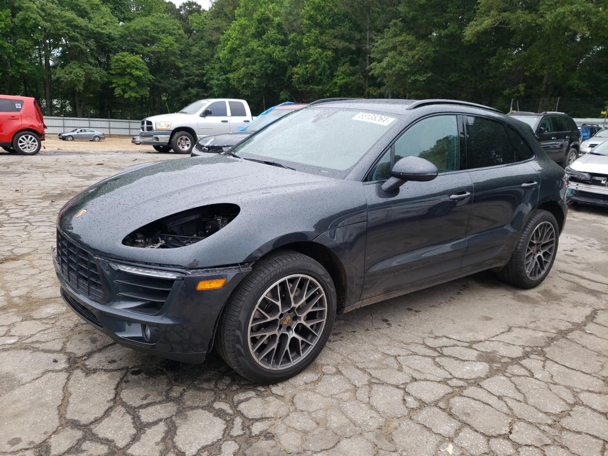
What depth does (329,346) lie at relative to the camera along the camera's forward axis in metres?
3.36

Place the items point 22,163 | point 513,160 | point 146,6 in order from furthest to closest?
1. point 146,6
2. point 22,163
3. point 513,160

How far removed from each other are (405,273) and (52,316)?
257cm

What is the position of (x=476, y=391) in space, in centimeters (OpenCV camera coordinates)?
(101, 96, 291)

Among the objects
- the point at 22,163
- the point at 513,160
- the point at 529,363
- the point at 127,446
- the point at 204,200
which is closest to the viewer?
the point at 127,446

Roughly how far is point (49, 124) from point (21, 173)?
103 feet

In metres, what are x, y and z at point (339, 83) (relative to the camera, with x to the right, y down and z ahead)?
(2.93, -11.83, 40.56)

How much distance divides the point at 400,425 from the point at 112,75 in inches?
1875

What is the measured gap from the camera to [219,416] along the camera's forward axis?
2.56 m

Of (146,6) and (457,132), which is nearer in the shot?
(457,132)

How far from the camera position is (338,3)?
40.5m

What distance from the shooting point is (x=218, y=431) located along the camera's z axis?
8.02 ft

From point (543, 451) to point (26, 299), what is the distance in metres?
3.70

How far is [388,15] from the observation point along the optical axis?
127 ft

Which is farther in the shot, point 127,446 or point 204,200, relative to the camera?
point 204,200

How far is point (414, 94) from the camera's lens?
34.4 meters

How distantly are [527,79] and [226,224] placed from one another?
34.2 m

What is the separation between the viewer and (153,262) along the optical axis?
2.46 m

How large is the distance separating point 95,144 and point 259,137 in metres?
25.5

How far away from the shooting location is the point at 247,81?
4472 cm

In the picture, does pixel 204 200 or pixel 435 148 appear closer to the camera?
pixel 204 200

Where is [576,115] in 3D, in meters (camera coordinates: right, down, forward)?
(13.94, -5.77, 25.38)

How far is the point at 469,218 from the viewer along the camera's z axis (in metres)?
3.76
